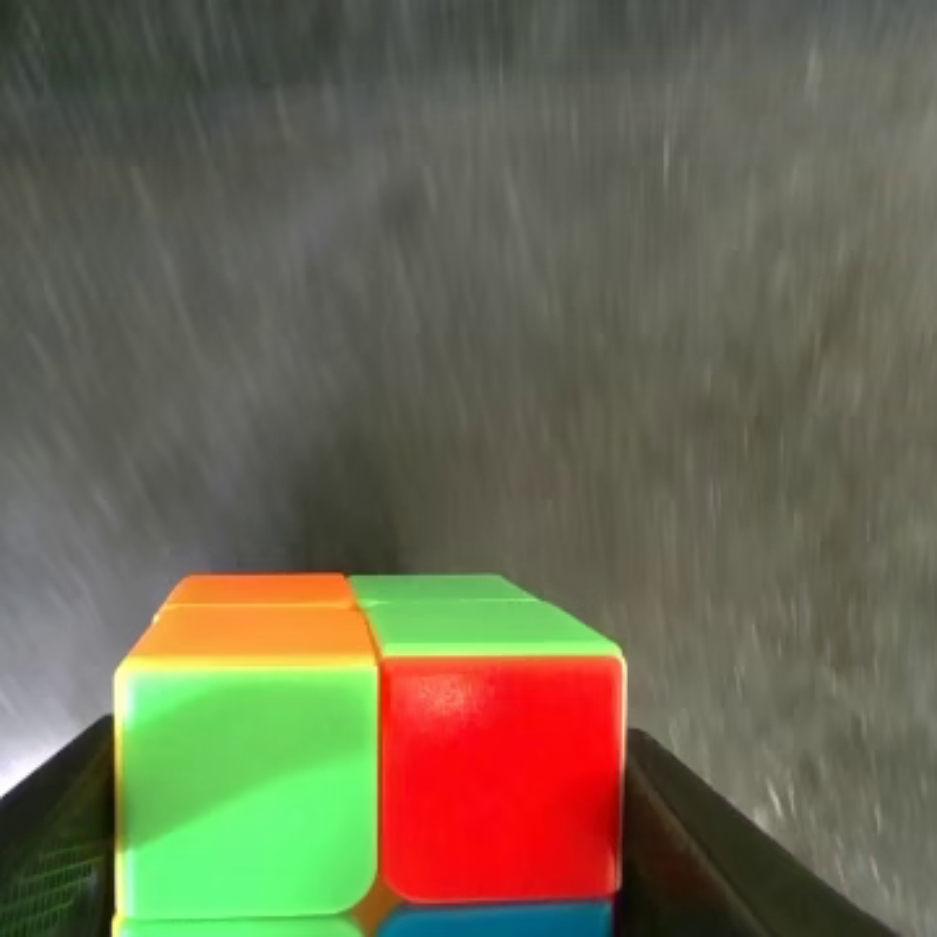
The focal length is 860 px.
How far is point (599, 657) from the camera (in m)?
0.081
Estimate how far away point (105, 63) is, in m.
0.186
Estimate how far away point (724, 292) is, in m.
0.191
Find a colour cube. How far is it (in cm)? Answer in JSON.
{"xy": [373, 717], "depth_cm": 7.8}
